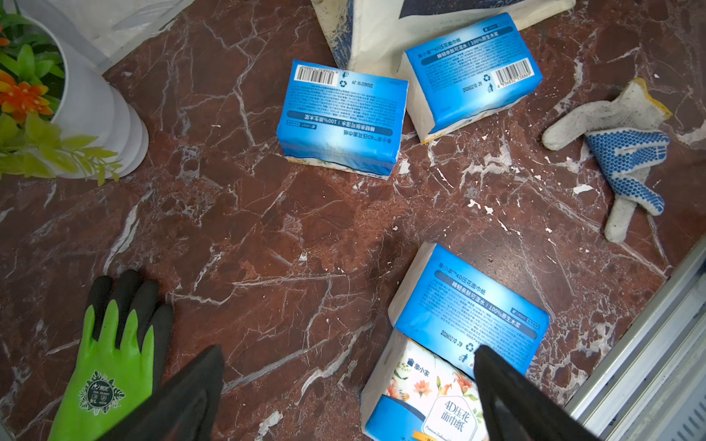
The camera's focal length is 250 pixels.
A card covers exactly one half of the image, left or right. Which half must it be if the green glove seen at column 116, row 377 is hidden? left
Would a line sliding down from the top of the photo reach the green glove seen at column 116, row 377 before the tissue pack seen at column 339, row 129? no
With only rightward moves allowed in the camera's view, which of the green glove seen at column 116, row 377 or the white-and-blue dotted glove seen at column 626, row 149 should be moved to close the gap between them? the green glove
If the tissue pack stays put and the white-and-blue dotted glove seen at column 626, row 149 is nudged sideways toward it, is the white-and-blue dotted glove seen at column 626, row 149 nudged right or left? left
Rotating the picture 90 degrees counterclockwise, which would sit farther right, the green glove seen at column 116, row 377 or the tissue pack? the green glove
